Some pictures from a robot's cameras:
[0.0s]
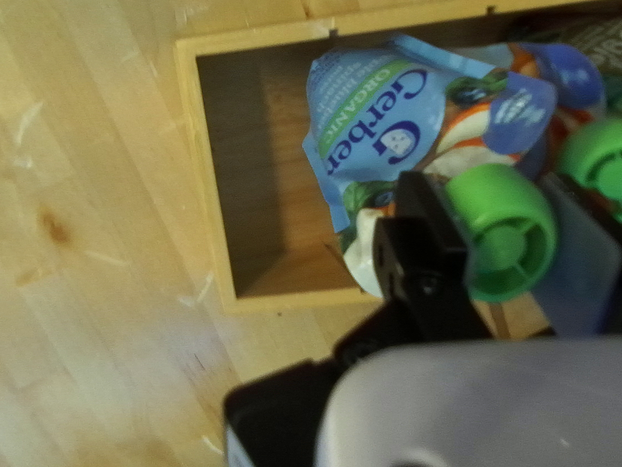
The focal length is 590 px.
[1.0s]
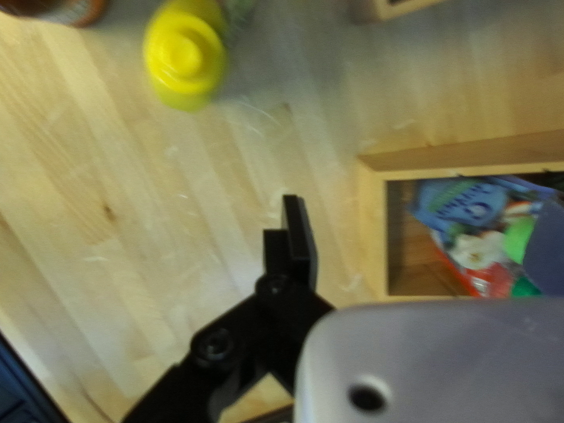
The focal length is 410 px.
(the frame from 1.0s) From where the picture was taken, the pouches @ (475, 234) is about 35.5cm away.
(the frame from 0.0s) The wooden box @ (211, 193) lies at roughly 25.8cm from the camera.
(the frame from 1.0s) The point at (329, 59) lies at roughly 35.8cm from the camera.
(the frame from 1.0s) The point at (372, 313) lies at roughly 9.4cm from the camera.
